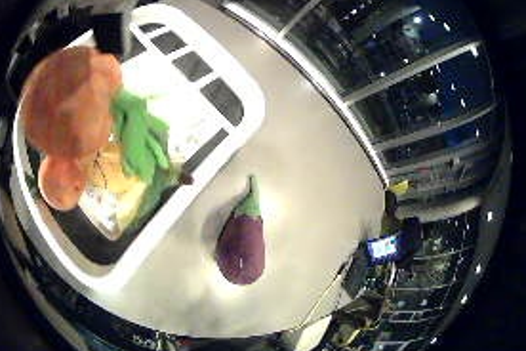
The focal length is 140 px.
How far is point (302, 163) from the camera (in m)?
0.43
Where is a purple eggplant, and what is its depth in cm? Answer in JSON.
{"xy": [241, 247], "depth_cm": 20.6}
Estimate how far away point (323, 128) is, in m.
0.54
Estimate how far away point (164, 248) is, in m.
0.21
